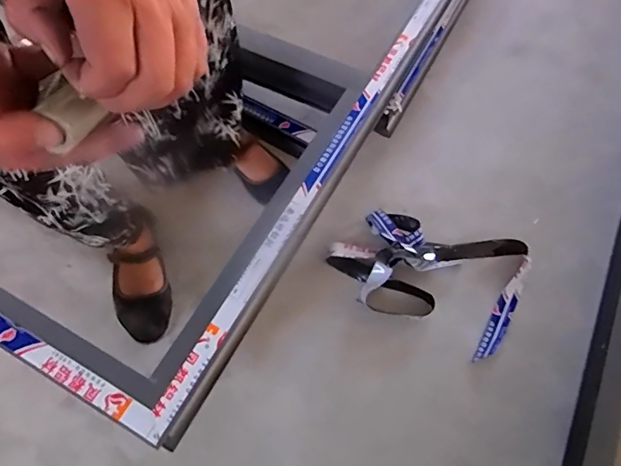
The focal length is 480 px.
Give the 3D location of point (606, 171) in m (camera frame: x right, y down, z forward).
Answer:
(0.587, -0.122, 0.943)

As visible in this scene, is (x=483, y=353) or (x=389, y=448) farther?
(x=483, y=353)

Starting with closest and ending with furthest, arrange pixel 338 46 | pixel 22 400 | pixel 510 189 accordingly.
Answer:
pixel 22 400
pixel 510 189
pixel 338 46

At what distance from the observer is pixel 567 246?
85.6 cm

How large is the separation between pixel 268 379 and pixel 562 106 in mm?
867

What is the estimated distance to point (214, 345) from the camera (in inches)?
23.95

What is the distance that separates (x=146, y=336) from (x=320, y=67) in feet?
1.80

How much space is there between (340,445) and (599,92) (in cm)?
92.8

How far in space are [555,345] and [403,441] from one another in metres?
0.30

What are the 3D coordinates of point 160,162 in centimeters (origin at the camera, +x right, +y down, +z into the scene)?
(-23.6, -11.0, 74.5)

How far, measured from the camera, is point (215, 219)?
98.3 cm

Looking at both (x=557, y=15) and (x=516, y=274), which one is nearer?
(x=516, y=274)

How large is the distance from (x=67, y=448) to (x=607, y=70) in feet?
4.30

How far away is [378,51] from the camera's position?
1.14m

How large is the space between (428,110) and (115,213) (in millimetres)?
672

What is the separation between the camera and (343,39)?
1183mm

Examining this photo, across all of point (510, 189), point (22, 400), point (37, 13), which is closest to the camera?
point (37, 13)

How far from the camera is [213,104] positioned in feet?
2.27

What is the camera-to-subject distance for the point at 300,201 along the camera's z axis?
2.315ft

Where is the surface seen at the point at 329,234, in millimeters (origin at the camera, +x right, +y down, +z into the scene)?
(36, 3, 887)

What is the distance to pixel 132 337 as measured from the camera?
0.81m

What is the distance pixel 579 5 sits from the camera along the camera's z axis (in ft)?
4.12

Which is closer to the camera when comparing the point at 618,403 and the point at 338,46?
the point at 618,403
